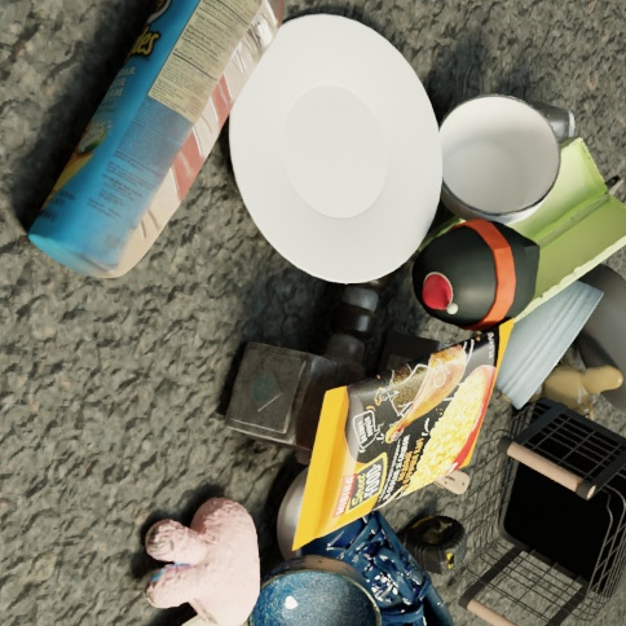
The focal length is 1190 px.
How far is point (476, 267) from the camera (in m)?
0.968
